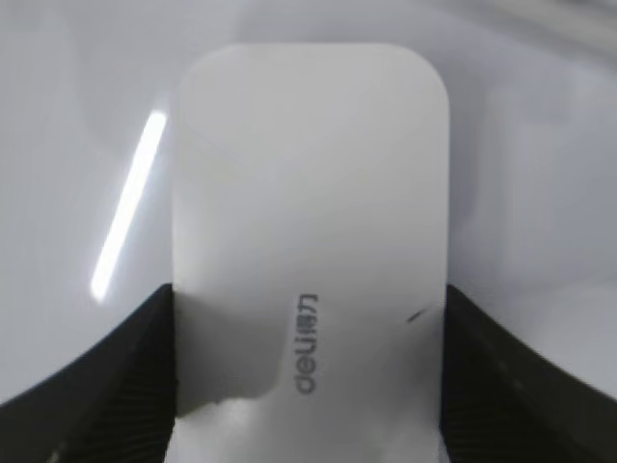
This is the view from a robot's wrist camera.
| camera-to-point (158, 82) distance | 13 centimeters |
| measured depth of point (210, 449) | 11 centimeters |
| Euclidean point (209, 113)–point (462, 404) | 8 centimeters |
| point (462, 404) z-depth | 9 centimeters |
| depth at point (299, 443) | 10 centimeters |
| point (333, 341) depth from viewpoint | 10 centimeters |
